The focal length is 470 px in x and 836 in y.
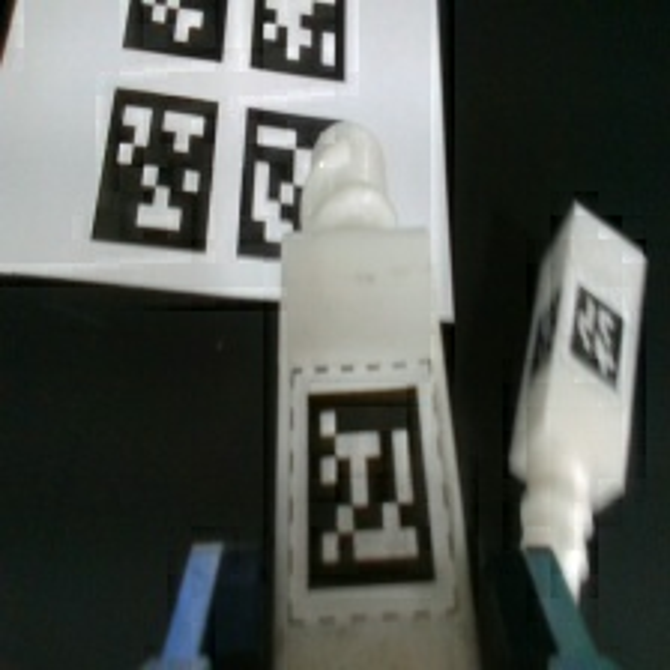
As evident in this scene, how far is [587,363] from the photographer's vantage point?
176 mm

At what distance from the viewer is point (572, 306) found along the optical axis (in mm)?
181

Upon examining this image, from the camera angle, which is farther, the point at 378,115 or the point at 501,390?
the point at 378,115

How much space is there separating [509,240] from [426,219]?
1.55 inches

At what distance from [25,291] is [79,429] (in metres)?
0.04

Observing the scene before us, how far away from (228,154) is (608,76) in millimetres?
197

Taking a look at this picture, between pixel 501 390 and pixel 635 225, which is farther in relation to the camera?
pixel 635 225

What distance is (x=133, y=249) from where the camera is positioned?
0.657 ft

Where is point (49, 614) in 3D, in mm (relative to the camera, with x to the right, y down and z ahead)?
(-101, 56, 165)

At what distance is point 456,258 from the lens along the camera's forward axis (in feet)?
0.70

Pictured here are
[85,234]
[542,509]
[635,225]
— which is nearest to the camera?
[542,509]

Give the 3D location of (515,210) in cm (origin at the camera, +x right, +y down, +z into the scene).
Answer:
(8.3, -3.2, 22.3)

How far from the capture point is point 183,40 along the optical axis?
0.750ft

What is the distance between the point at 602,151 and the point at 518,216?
2.09 inches

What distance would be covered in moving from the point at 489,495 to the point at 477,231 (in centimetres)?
6.9

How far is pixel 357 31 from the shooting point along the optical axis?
0.24 metres

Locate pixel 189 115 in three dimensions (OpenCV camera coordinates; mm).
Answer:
(-69, -56, 219)

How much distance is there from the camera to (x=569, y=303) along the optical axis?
18.1cm

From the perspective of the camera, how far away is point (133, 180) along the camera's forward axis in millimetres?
208

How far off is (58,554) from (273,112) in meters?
0.14

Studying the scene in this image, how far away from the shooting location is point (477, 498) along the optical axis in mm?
189

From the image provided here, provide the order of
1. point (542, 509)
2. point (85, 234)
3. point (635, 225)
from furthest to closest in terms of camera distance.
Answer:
point (635, 225)
point (85, 234)
point (542, 509)

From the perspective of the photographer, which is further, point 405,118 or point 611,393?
point 405,118
